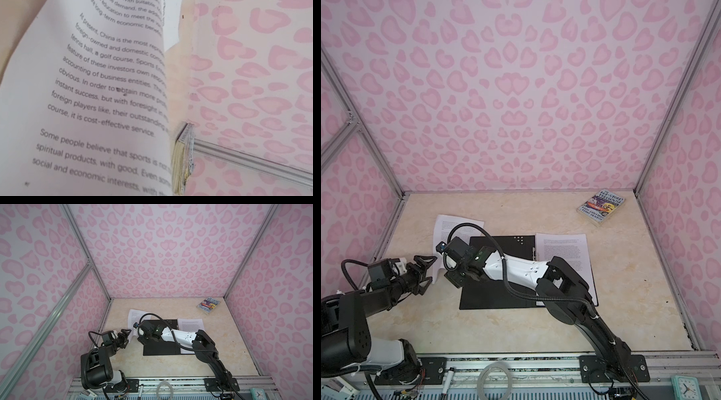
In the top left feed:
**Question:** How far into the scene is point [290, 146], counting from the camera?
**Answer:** 0.944 m.

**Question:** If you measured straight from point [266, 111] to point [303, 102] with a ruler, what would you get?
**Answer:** 0.086 m.

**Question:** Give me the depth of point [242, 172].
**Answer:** 1.060 m.

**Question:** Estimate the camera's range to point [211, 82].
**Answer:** 0.793 m.

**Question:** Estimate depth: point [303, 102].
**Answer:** 0.777 m.

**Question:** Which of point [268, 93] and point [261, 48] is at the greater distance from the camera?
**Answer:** Point [268, 93].

